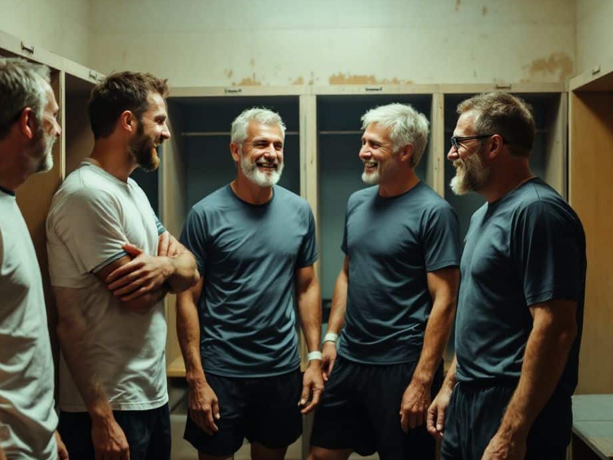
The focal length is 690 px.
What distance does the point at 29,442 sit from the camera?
1.39 m

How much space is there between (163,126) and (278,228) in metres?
0.66

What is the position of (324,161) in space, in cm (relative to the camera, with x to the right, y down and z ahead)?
(10, -37, 374)

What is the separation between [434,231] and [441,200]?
149mm

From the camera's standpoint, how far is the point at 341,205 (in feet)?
12.3

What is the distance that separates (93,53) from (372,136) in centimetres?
182

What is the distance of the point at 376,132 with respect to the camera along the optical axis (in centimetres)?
262

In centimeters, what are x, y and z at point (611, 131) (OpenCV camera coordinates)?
(130, -42, 302)

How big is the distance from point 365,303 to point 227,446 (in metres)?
0.70

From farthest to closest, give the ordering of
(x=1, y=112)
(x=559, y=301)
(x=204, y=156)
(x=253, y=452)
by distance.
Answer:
(x=204, y=156) → (x=253, y=452) → (x=559, y=301) → (x=1, y=112)

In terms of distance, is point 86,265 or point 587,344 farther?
point 587,344

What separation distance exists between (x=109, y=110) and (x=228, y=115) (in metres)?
1.74

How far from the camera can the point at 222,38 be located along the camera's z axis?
365cm

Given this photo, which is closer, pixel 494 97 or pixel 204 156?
pixel 494 97

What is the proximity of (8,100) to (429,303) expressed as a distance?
1611 millimetres

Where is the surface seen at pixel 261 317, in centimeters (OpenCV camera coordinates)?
(-16, 31, 241)

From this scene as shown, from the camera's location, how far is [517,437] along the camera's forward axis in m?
1.74

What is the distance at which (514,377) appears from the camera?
181 centimetres

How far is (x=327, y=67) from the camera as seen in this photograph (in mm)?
3645

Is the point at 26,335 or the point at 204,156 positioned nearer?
the point at 26,335

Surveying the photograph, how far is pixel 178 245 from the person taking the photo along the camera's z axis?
2.15 meters

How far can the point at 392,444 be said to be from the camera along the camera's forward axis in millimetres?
2412

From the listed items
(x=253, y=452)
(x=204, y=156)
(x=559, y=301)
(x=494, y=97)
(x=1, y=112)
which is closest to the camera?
(x=1, y=112)
